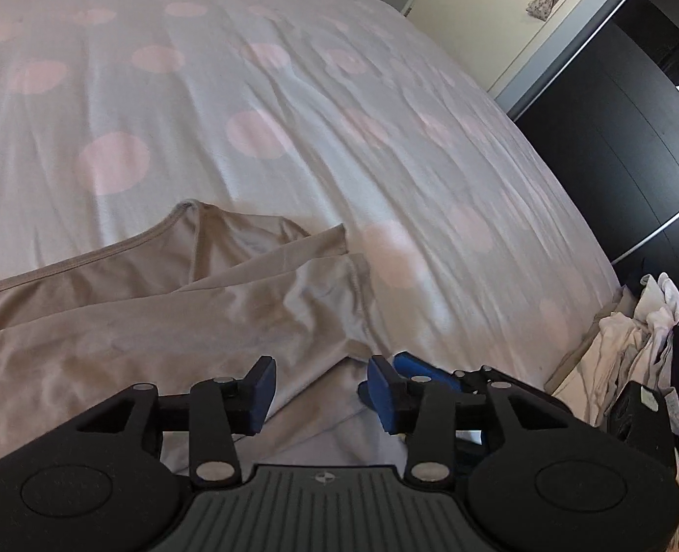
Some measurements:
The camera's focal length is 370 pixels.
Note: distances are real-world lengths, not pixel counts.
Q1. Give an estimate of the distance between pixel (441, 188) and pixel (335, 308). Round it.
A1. About 23 centimetres.

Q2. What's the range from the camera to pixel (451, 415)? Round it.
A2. About 8 centimetres.

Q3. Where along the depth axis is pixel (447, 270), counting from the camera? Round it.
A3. About 33 centimetres.

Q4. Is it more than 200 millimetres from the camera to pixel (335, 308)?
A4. Yes.

